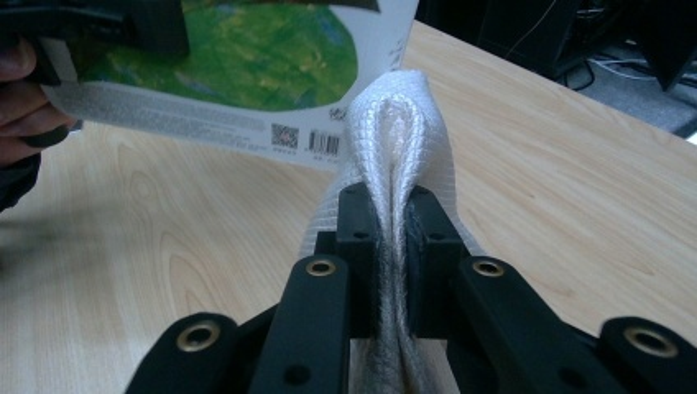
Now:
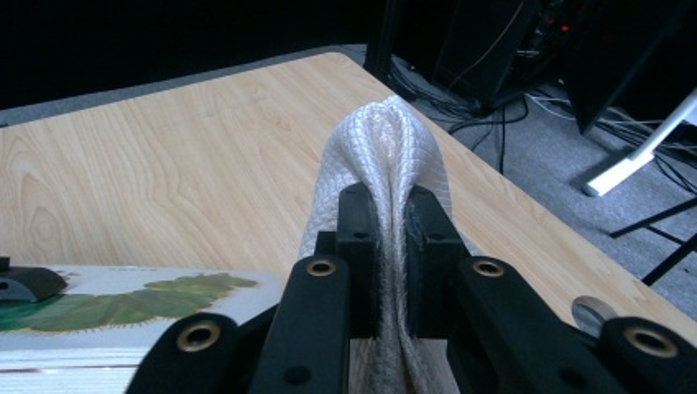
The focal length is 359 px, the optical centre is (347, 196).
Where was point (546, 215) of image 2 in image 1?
[673, 139]
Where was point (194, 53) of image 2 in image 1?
hidden
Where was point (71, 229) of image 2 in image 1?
[165, 188]
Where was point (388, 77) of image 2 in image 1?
hidden
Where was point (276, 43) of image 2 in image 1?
hidden
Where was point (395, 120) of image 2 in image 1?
moved
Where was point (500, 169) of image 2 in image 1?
hidden
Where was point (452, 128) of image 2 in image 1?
hidden
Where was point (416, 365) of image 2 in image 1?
moved
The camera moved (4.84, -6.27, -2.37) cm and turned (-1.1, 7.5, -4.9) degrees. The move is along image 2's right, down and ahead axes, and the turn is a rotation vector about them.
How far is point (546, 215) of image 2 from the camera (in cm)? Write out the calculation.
Same point in image 1: (673, 139)
Lens distortion: small
With the camera's turn undone = (673, 139) rotated by (1.1, -7.5, 4.9) degrees = (600, 161)
Shift in x = 600 - 546 = 54 px
Pixels from centre = 600 - 347 = 253 px
Depth = (focal length * move right - pixels from centre * move ahead) / shift = (359 * 4.84 - 253 * (-2.37)) / 54 = (1737.56 - (-599.61)) / 54 = 2337.17 / 54 = 43.3 cm
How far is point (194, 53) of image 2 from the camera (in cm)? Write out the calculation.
Same point in image 1: hidden, so can't triangulate
Depth ~ 121.7 cm
